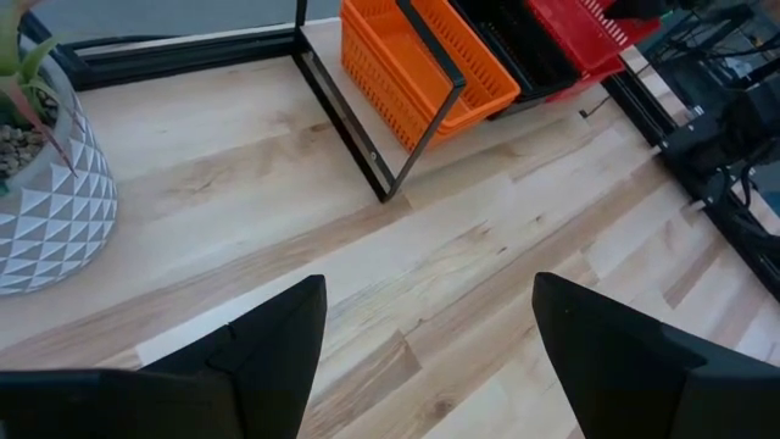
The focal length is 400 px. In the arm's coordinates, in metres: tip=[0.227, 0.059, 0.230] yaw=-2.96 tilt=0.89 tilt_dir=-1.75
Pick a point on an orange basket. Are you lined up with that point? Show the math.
Orange basket: pixel (391, 66)
Where the gripper would land if lowered vertically: (284, 377)
Error right in the picture ≈ 0.037 m
Error up in the picture ≈ 0.229 m
Picture right, in the arm's axes = (cos(yaw), sin(yaw)) = (cos(-2.96), sin(-2.96)) = (-0.984, -0.181)
Picture up, in the arm's axes = (-sin(yaw), cos(yaw)) = (0.181, -0.984)
Move = error right · picture right + error up · picture up = 0.037 · (-0.984, -0.181) + 0.229 · (0.181, -0.984) = (0.005, -0.232) m
Target = tip + move = (0.227, 0.059) + (0.005, -0.232) = (0.232, -0.173) m
Distance to move = √(0.005² + (-0.232)²) = 0.232 m
Lined up (within 0.02 m)? 0.232 ≥ 0.02, so no
